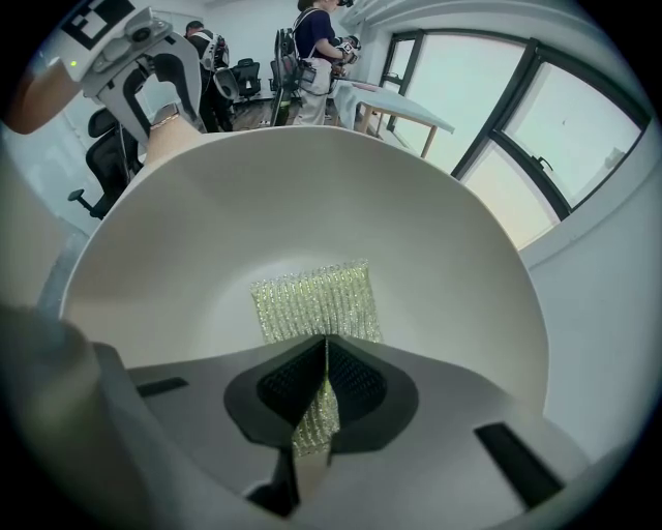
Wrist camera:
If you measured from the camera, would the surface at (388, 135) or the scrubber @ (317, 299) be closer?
The scrubber @ (317, 299), by the look of it.

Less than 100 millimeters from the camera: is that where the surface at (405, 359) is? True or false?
true

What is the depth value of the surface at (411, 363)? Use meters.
The depth is 0.061 meters.

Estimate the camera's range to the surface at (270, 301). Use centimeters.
Approximately 11.9 centimeters.

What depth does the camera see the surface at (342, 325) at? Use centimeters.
Maybe 11.8 centimeters.

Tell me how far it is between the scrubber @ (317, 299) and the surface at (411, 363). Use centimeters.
approx 8.0 centimeters

